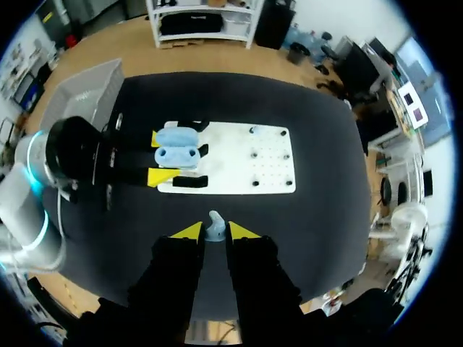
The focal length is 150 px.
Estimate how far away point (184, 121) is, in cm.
30.8
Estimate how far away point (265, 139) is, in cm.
33.8
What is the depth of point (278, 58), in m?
1.47
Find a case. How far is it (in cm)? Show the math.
Location: (178, 147)
Opposite edges: (177, 167), (178, 126)
Size in pixels = √((178 - 177)² + (167 - 126)²) = 41 px
Physical size ≈ 4.4 cm
Depth = focal length × physical size / size in pixels = 150 × 4.4 / 41 = 16.1 cm
